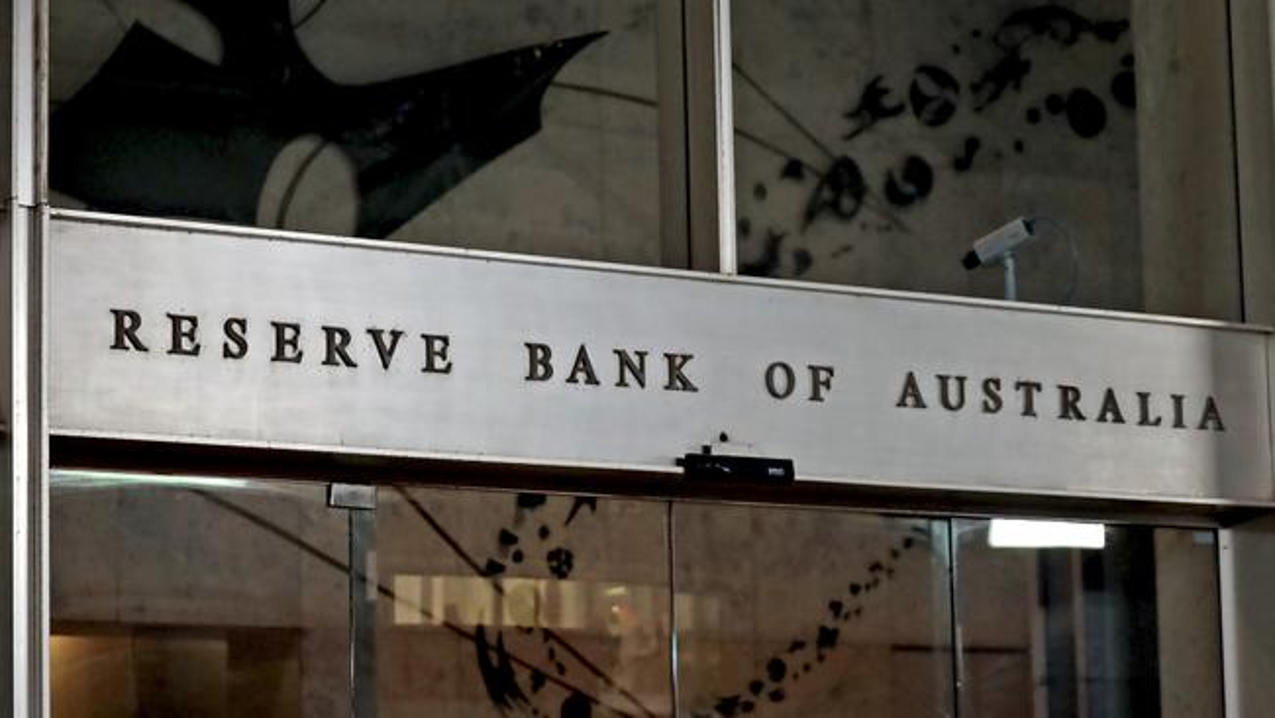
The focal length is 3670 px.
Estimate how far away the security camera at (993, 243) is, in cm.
1544.5
